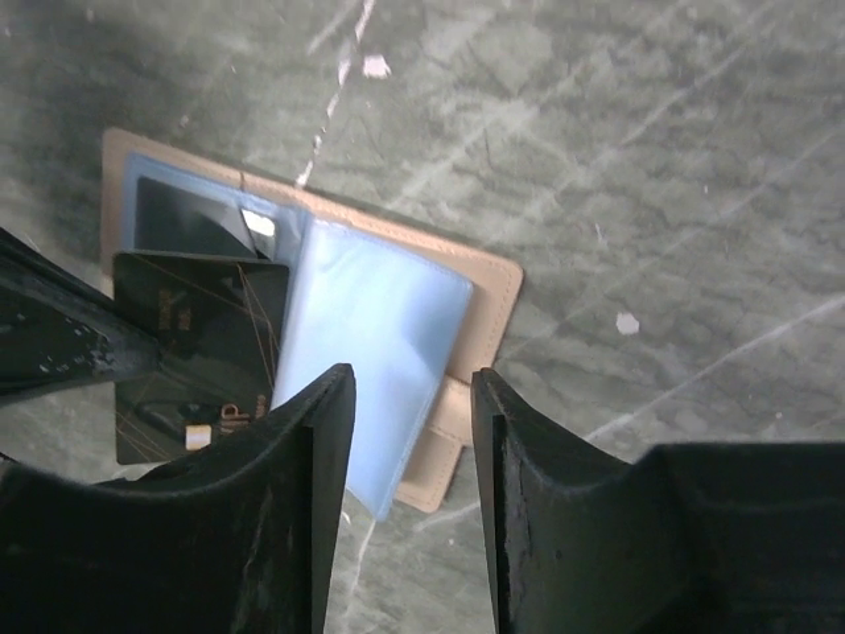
| jaw tips to the dark card at x=177, y=221 forward along the tool axis | 60 millimetres |
| the tan card holder at x=497, y=276 distance (gripper tips) | 43 millimetres |
| the dark card at x=177, y=221 left/right from fingers | 88 millimetres to the left |
